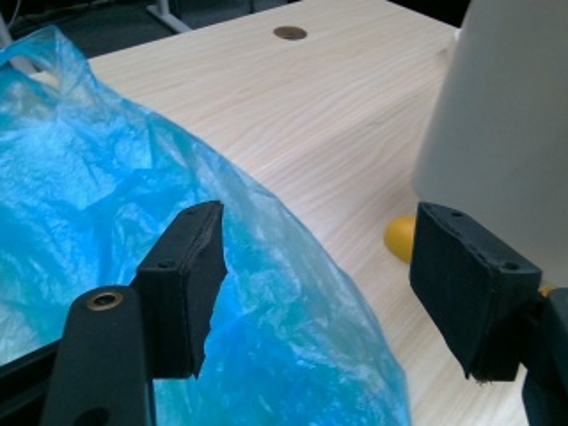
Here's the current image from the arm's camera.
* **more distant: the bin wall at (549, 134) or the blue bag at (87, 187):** the blue bag
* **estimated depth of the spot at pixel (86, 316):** 0.064 meters
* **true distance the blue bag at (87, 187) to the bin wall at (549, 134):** 0.305 meters
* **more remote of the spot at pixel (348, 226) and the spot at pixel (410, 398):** the spot at pixel (348, 226)
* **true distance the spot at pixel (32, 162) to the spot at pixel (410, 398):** 0.324 meters
